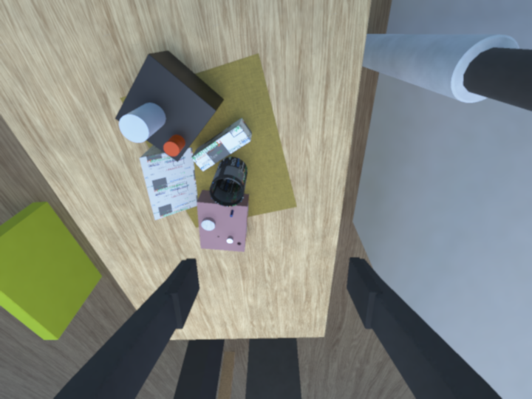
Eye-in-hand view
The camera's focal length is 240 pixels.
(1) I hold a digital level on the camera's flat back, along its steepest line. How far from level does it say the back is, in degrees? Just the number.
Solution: 35
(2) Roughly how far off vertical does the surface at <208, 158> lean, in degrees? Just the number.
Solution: 90
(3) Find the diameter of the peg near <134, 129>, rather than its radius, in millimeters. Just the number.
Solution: 36
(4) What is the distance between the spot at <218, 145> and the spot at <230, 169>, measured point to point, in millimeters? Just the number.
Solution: 45
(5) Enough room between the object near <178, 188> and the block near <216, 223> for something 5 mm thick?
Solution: yep
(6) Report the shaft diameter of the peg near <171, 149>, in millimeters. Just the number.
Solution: 22
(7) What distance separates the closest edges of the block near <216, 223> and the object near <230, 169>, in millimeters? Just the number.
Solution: 24
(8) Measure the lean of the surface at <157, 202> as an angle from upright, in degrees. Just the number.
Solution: 51
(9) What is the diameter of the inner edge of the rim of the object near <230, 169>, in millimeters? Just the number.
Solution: 58
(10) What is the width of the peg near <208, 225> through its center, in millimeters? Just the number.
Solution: 28
